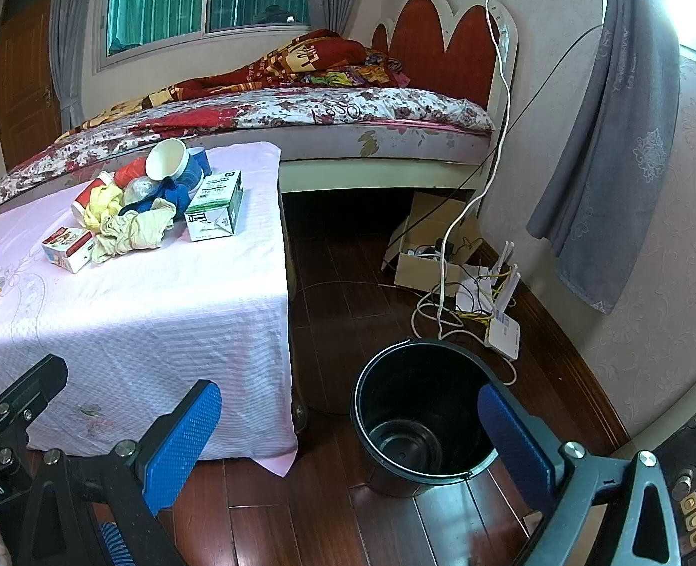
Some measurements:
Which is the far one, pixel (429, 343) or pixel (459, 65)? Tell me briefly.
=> For pixel (429, 343) versus pixel (459, 65), the deeper object is pixel (459, 65).
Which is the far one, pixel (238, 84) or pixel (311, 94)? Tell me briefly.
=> For pixel (238, 84) versus pixel (311, 94), the deeper object is pixel (238, 84).
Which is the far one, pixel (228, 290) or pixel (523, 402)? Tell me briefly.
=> For pixel (228, 290) versus pixel (523, 402), the deeper object is pixel (523, 402).
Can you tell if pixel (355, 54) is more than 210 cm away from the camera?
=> No.
